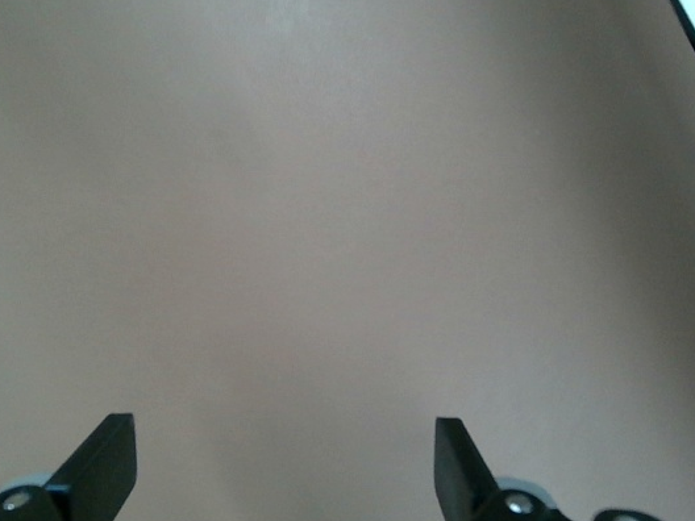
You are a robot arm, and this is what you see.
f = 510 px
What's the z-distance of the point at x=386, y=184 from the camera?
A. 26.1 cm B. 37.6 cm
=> B.
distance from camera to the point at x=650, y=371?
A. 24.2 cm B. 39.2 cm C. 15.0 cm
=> B.
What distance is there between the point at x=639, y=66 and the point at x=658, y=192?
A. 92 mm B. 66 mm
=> A.
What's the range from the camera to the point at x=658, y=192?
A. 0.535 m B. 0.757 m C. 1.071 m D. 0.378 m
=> D.
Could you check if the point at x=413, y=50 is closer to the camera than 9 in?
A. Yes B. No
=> B.
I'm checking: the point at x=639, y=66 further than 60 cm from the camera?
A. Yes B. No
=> B.
